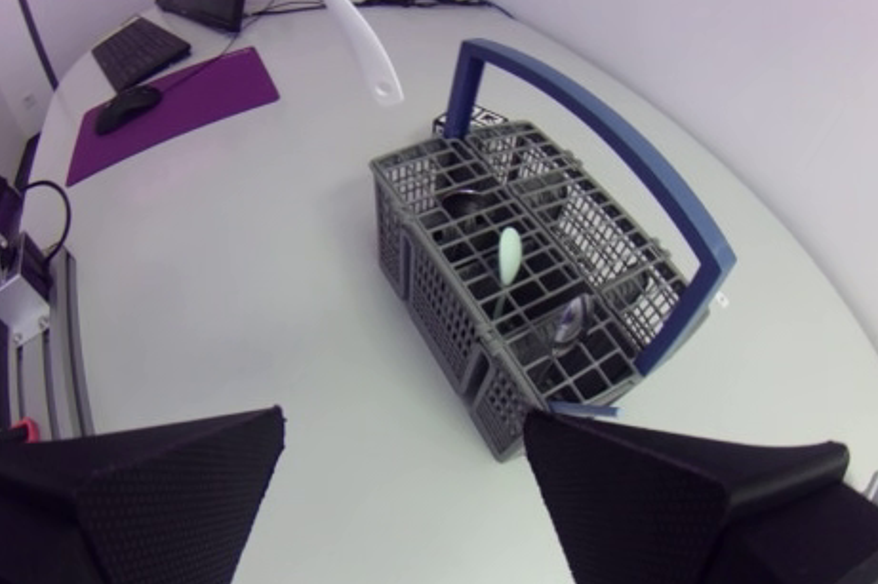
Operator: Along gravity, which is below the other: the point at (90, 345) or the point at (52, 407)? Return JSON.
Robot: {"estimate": "point at (90, 345)"}
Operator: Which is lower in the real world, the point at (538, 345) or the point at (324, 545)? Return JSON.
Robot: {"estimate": "point at (324, 545)"}
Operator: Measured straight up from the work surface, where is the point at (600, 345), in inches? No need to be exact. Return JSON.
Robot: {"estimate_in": 5}
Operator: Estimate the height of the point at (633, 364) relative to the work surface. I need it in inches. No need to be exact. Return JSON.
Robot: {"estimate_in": 5}
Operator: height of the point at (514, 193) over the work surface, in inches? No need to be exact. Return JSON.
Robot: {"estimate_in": 5}
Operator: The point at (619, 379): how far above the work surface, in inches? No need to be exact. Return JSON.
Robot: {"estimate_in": 5}
